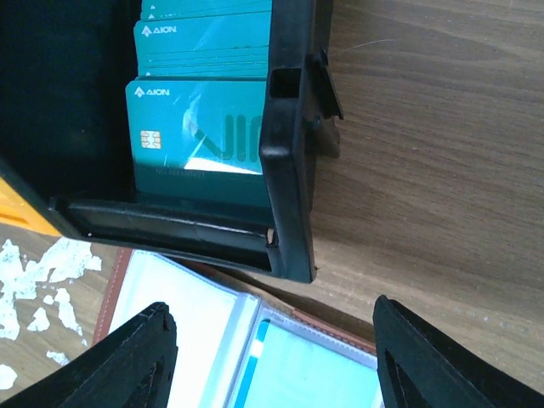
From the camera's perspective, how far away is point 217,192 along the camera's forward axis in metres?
0.132

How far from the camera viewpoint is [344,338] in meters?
0.140

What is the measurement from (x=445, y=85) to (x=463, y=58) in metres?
0.013

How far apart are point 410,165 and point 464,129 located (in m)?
0.025

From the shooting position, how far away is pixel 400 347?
0.250 feet

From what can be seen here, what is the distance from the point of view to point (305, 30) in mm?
76

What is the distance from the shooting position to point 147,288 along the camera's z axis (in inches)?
6.82

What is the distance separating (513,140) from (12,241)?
28.1cm

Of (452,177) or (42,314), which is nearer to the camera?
(452,177)

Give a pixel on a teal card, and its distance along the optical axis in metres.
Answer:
(314, 377), 0.141 metres

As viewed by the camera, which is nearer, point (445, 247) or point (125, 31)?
point (445, 247)

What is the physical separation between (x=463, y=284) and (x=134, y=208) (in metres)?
0.130

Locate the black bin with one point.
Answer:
(285, 153)

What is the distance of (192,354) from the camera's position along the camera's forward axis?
0.529 feet

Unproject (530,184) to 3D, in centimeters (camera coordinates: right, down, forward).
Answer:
(9.9, -0.8, 12.7)

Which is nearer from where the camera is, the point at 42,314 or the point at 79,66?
the point at 79,66

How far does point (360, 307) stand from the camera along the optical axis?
0.146m

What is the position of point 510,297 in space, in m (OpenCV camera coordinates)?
(0.092, 0.036, 0.128)

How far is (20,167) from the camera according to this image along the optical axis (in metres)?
0.118
